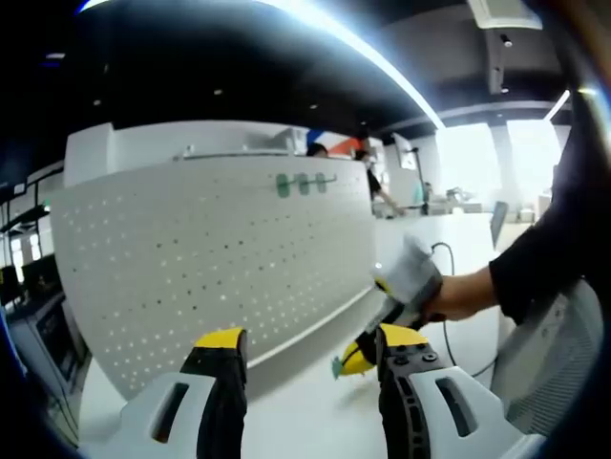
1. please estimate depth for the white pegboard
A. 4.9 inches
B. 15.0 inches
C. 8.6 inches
C
